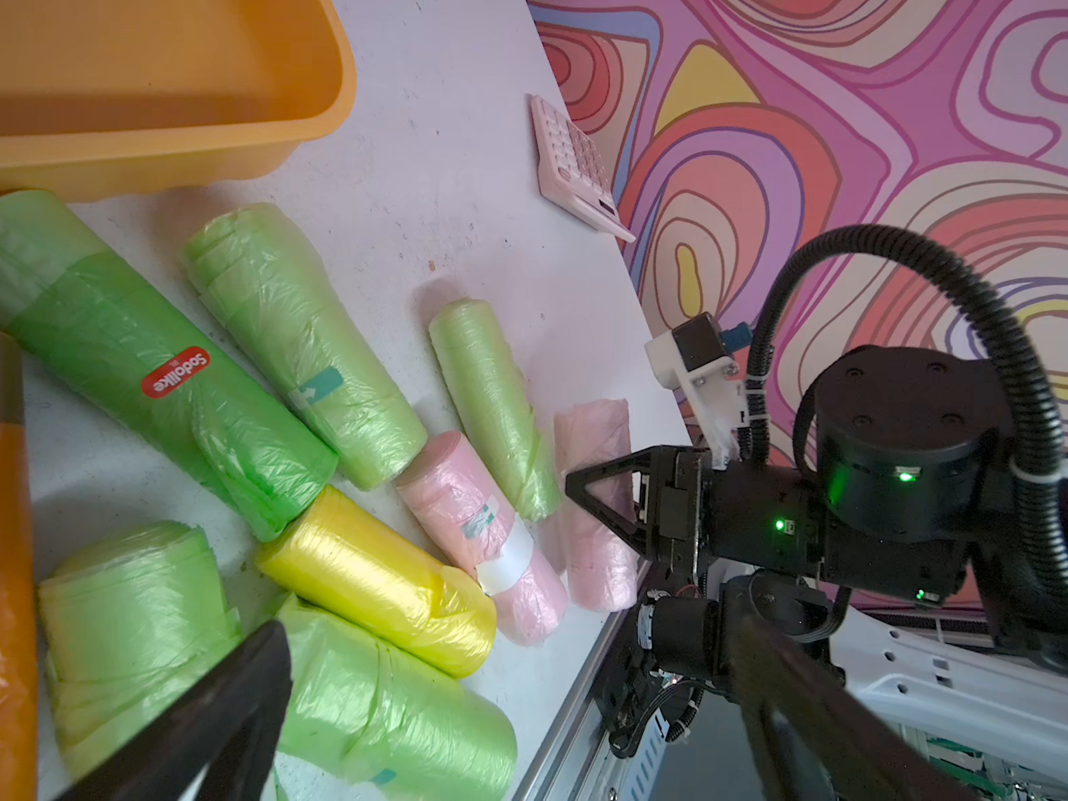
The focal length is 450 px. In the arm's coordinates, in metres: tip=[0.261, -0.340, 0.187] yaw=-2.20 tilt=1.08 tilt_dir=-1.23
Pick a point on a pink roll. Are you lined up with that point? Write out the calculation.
Pink roll: pixel (452, 496)
Spot straight below the gripper: (240, 603)
Offset right in the picture ≈ 0.087 m
Offset up in the picture ≈ 0.049 m
Picture right, in the arm's axes = (cos(yaw), sin(yaw)) = (cos(-2.20), sin(-2.20)) = (-0.589, -0.808)
Picture up, in the arm's axes = (-sin(yaw), cos(yaw)) = (0.808, -0.589)
Move = offset right * picture right + offset up * picture up = 0.087 * (-0.589, -0.808) + 0.049 * (0.808, -0.589) = (-0.012, -0.099) m
Target = tip + move = (0.261, -0.340) + (-0.012, -0.099) = (0.249, -0.439) m
Length of the move = sqrt((-0.012)^2 + (-0.099)^2) = 0.100 m
Lined up (within 0.02 m)? 0.100 >= 0.02, so no
